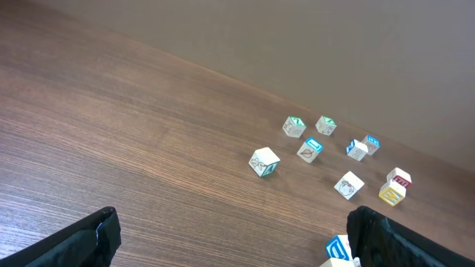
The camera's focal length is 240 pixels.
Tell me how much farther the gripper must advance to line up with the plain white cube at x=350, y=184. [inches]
~9.6 inches
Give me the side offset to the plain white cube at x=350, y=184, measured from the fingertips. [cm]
18.3 centimeters right
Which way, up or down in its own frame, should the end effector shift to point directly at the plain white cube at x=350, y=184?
down
